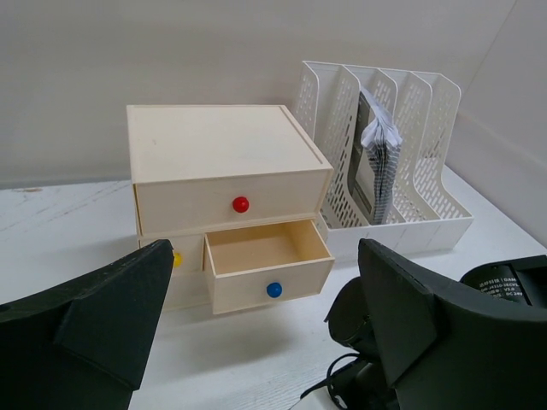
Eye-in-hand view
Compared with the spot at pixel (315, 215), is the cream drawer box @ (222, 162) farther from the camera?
no
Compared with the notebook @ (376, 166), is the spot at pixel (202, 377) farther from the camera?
no
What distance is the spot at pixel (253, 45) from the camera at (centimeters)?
62.7 centimeters, roughly.
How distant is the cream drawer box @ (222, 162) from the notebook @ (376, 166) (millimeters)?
Looks like 249 millimeters.
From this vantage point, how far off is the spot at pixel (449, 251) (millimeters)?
It's 696 millimeters away.
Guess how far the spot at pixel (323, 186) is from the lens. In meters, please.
Around 0.422 meters.
